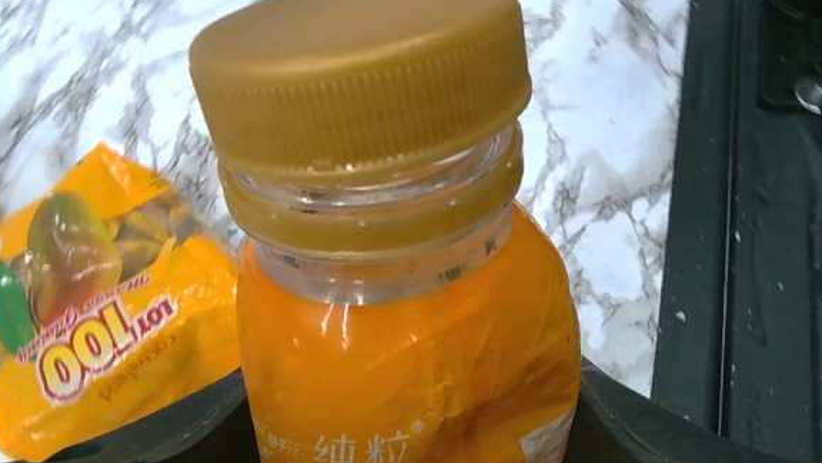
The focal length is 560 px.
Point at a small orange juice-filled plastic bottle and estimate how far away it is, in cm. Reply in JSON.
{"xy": [407, 319], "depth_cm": 7.0}
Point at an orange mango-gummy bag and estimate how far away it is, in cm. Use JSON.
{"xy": [112, 285], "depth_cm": 28.5}
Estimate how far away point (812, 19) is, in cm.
37.6
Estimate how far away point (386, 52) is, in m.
0.051
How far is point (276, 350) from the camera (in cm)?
7.5
